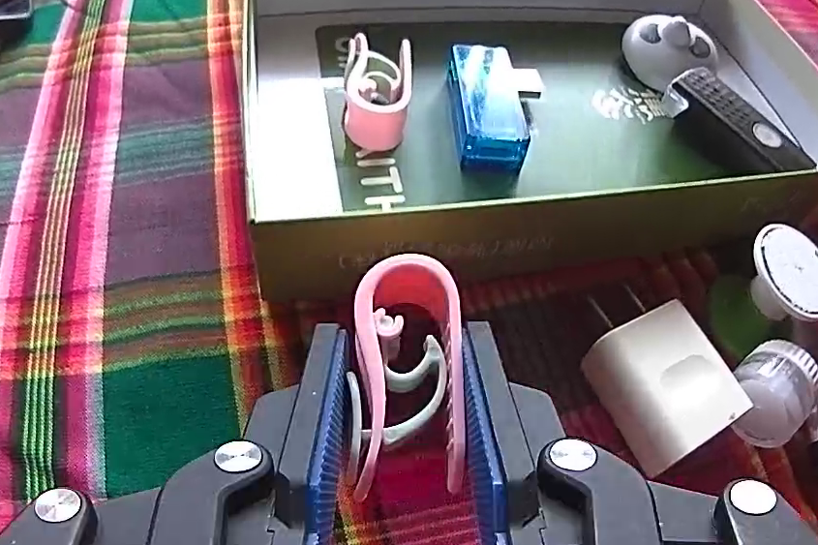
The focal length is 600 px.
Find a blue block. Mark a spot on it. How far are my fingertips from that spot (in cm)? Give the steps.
Where the fingertips would meet: at (395, 342), depth ≈ 13.1 cm
Blue block: at (488, 121), depth ≈ 19.6 cm
Forward = object depth - fingertip depth = 19.6 - 13.1 = 6.5 cm
Right of the fingertips ≈ 3.1 cm
Down from the fingertips ≈ -5.7 cm
Total distance = √(forward² + right² + down²) = √(6.5² + 3.1² + (-5.7)²) = 9.2 cm
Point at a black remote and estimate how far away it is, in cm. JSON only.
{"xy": [738, 121], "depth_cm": 20.2}
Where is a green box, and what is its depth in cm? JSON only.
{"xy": [302, 227], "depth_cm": 14.0}
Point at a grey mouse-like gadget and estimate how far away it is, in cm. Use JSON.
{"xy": [670, 48], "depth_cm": 23.7}
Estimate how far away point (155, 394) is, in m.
0.142
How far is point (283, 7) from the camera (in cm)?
25.1
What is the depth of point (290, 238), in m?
0.142
